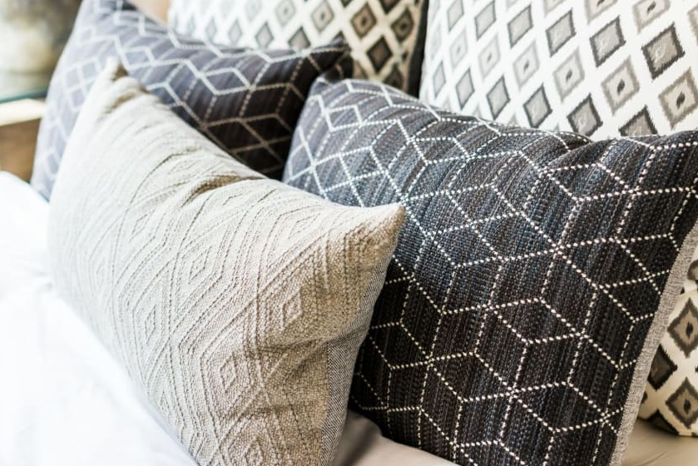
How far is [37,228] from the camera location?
116cm

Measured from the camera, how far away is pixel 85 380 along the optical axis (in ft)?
2.80

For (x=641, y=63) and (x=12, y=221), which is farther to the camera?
(x=12, y=221)

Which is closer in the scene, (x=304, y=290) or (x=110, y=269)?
(x=304, y=290)

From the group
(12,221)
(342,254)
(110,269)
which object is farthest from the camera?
(12,221)

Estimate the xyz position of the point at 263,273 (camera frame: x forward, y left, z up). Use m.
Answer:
(0.70, 0.07, -0.03)

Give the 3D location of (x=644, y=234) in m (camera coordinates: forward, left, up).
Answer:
(0.73, -0.26, 0.00)

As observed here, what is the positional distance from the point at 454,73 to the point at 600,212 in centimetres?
37

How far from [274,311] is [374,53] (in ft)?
2.20

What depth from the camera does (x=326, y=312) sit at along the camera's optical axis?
2.29 feet

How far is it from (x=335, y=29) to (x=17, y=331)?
657 millimetres

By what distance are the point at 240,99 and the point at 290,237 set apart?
0.47 meters

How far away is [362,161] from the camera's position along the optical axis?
0.88 m

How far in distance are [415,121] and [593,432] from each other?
0.36 m

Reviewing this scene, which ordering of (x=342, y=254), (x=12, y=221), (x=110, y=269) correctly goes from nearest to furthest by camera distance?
(x=342, y=254) < (x=110, y=269) < (x=12, y=221)

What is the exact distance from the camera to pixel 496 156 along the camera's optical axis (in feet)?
2.62

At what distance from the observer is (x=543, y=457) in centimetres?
76

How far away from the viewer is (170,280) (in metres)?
0.76

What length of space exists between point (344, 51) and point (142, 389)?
22.5 inches

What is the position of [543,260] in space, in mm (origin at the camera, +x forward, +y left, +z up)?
(740, -173, -24)

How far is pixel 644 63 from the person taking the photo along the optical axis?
0.86m

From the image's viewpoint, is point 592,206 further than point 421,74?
No

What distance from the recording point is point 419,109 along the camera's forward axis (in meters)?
0.90
